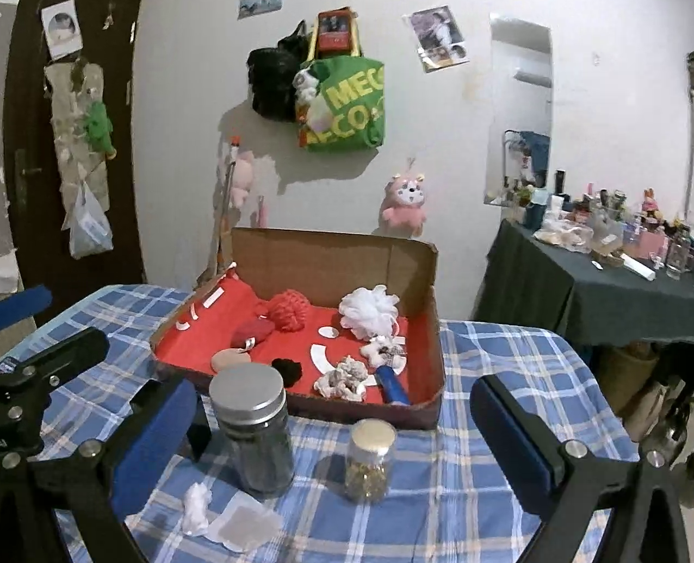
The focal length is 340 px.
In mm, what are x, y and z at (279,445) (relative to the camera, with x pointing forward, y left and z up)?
(237, 52, -130)

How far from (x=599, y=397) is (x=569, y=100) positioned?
1.369 metres

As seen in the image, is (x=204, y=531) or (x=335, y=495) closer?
(x=204, y=531)

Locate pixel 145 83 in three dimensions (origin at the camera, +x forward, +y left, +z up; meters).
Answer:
(1.269, 1.030, 1.036)

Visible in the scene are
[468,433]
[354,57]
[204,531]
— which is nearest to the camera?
[204,531]

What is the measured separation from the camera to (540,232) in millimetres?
1045

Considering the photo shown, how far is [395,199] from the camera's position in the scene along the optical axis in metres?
1.299

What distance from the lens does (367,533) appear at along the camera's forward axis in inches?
9.01

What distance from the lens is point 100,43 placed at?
0.938 meters

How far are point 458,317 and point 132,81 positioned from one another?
2097mm

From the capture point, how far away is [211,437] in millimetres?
316

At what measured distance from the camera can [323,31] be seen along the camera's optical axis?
3.407 ft

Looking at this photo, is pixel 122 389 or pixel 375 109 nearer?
pixel 122 389

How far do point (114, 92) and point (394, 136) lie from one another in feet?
4.585

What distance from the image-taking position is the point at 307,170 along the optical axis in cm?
137.6

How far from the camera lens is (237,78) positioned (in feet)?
4.066

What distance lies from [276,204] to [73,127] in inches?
40.82

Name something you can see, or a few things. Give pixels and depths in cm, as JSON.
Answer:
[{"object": "small white plush bear", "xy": [384, 350], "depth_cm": 47.7}, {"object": "ruffled cream scrunchie", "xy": [345, 377], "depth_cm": 38.4}, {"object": "blue cylinder", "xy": [394, 384], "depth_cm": 39.5}, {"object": "gold lid", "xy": [372, 433], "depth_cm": 25.1}]
